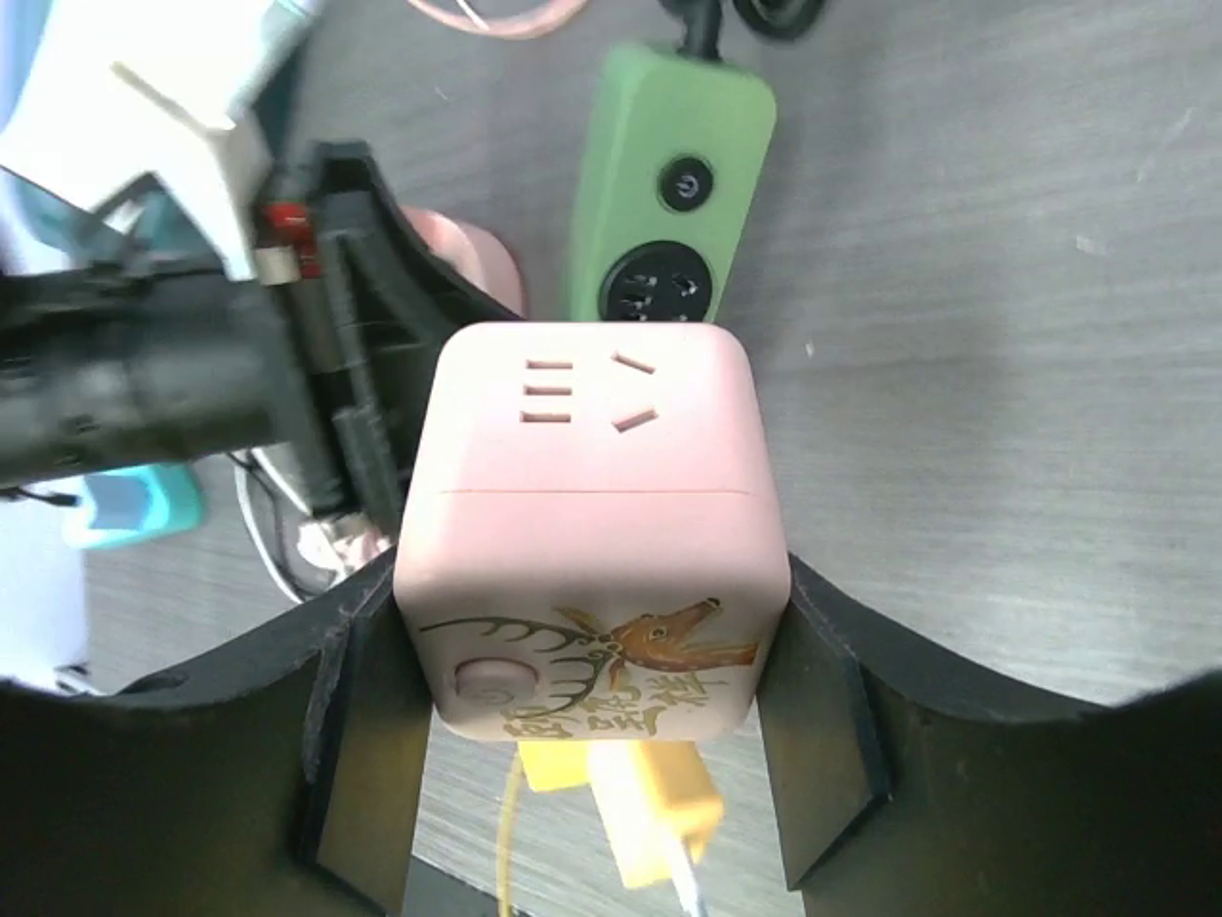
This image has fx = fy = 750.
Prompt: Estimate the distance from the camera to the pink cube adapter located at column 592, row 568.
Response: Depth: 0.100 m.

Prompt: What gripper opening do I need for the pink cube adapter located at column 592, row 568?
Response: I'd say 0.054 m.

